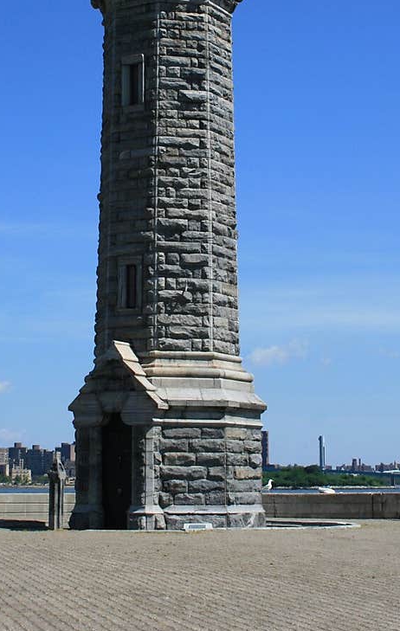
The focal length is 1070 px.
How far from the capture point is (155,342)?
78.3 feet

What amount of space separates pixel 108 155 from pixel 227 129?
2934mm

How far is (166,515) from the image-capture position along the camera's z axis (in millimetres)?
22896

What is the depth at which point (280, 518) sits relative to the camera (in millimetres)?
31767

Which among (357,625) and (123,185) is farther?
(123,185)

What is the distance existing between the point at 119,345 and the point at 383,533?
683cm

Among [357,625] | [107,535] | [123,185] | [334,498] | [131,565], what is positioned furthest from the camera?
[334,498]

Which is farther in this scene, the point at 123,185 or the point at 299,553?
the point at 123,185

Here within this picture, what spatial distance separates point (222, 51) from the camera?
84.5 feet

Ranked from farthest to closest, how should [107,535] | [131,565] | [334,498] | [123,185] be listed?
[334,498] → [123,185] → [107,535] → [131,565]

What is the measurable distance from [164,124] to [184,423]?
22.6 ft

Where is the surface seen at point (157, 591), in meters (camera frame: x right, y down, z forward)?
(-0.51, 3.22, 12.74)

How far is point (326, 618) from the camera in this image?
36.1 feet

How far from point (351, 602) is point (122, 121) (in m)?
15.4

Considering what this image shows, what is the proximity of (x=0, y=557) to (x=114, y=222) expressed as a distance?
10264 mm

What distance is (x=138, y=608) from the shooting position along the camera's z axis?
37.8 ft

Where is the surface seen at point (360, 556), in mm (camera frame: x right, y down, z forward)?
(2538, 3803, 17404)

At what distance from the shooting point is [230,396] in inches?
938

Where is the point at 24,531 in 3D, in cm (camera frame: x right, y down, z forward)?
(-367, 451, 2251)

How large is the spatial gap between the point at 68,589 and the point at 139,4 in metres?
16.3

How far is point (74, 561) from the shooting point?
52.0 feet

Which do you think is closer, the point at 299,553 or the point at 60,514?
the point at 299,553

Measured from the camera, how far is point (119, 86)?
83.1 feet
